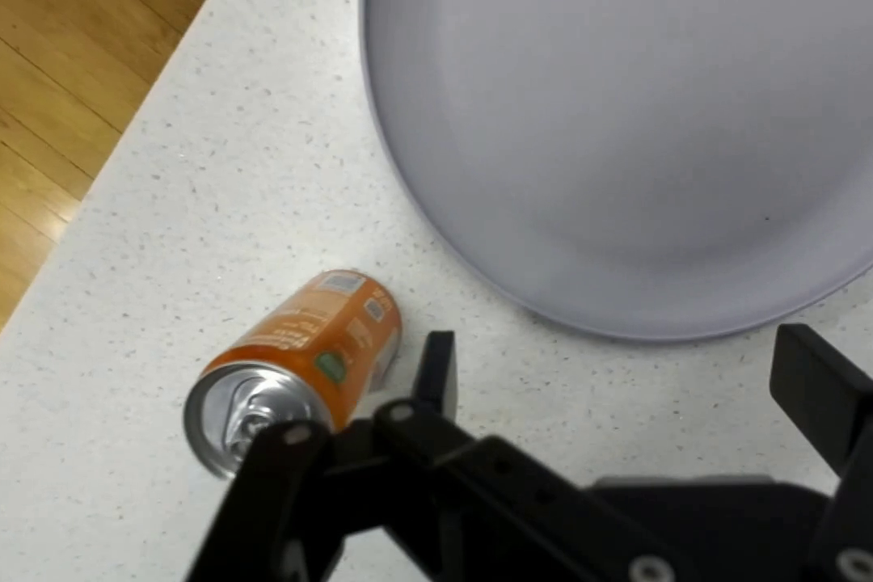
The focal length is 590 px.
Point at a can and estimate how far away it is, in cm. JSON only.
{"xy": [320, 331], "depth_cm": 21.8}
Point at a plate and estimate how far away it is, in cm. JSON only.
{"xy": [669, 162], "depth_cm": 26.2}
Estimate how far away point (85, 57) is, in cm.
109.0
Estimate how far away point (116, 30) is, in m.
1.07
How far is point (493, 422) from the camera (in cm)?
30.8
